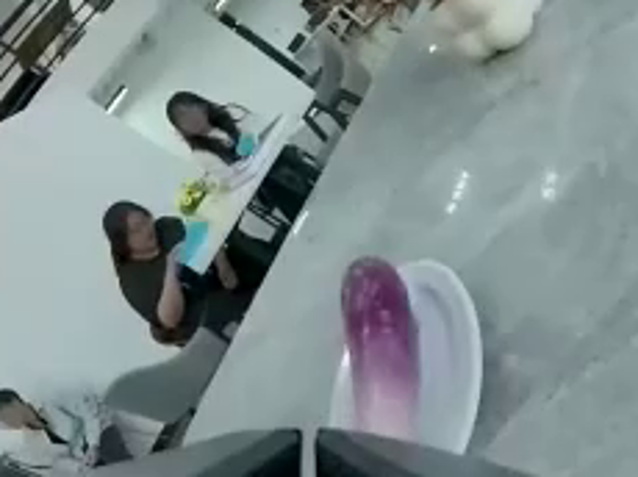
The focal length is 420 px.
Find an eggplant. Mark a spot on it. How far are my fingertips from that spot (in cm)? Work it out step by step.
Where the fingertips would meet: pixel (290, 436), depth ≈ 10.7 cm
Eggplant: pixel (378, 345), depth ≈ 26.2 cm
Forward = object depth - fingertip depth = 26.2 - 10.7 = 15.5 cm
Right of the fingertips ≈ 4.7 cm
Down from the fingertips ≈ 1.5 cm
Distance = √(forward² + right² + down²) = √(15.5² + 4.7² + 1.5²) = 16.3 cm
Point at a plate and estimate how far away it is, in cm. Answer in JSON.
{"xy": [442, 345], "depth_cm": 27.4}
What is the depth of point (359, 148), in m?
0.661
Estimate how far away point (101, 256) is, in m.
2.890
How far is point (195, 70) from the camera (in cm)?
591.2
